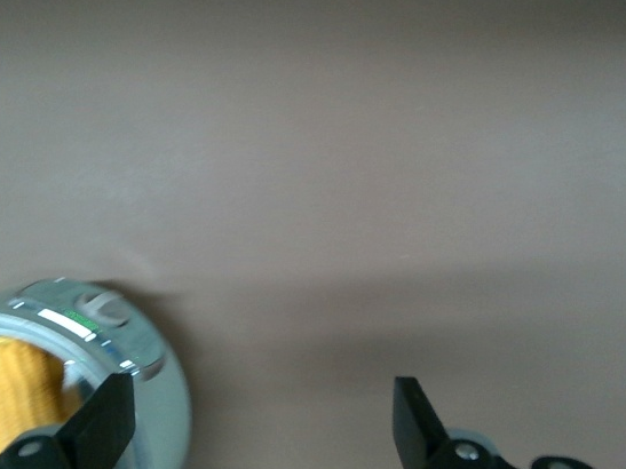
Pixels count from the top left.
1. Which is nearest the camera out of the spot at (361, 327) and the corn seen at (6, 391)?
The corn seen at (6, 391)
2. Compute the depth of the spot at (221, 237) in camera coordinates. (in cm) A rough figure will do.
Roughly 42cm
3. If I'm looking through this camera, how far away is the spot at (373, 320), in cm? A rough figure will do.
Roughly 44cm
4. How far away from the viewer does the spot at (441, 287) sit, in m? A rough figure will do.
Roughly 0.44m
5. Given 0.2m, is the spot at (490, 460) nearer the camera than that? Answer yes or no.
Yes
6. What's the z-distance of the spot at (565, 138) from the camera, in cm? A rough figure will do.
Roughly 45cm
